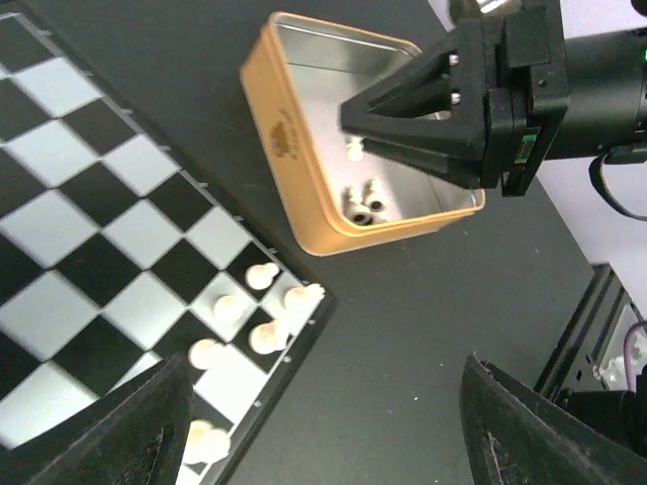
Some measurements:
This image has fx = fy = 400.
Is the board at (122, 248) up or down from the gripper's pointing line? down
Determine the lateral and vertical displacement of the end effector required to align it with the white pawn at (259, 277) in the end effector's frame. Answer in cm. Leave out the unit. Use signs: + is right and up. -4.4, -5.5
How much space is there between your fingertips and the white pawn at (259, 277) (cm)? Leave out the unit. 16.1
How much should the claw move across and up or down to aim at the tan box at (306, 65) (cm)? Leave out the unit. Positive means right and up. -2.3, 6.3
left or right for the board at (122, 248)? left
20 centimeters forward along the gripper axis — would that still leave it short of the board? no
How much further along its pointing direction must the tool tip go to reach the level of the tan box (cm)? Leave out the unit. 33.3
